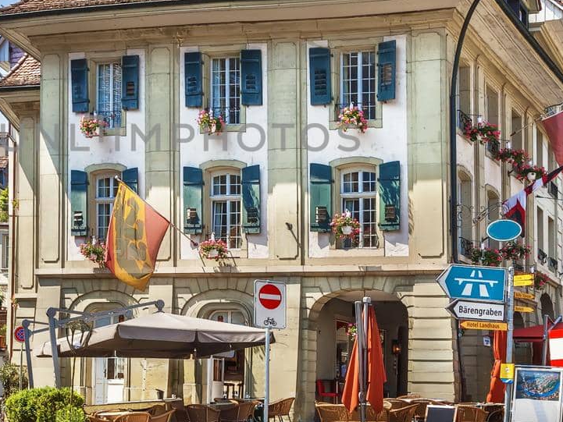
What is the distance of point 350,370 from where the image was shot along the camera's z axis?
87.2 feet

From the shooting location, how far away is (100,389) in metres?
35.7

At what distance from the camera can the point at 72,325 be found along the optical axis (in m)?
32.6

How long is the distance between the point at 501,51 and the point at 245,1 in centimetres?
764

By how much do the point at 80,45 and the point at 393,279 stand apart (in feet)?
30.4

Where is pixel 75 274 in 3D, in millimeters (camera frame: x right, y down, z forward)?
(-4814, 1484, 35469)

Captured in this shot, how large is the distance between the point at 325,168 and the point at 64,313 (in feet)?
26.4

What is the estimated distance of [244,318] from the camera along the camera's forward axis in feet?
114

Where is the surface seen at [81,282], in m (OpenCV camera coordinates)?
(-4.69, 1.69, 35.65)

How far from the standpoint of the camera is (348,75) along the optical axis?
34.4m

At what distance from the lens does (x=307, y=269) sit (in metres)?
34.0

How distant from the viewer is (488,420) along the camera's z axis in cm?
2767

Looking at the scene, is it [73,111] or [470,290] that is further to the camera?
[73,111]

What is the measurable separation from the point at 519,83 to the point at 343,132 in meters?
8.94

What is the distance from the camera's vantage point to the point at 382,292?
33834mm

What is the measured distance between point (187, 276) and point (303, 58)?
5641mm

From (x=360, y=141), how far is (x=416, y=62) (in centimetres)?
215

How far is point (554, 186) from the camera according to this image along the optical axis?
44.7 m

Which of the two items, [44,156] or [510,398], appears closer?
[510,398]

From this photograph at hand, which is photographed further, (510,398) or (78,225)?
(78,225)

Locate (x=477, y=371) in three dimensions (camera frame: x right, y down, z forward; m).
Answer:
(4.36, 3.58, 34.61)
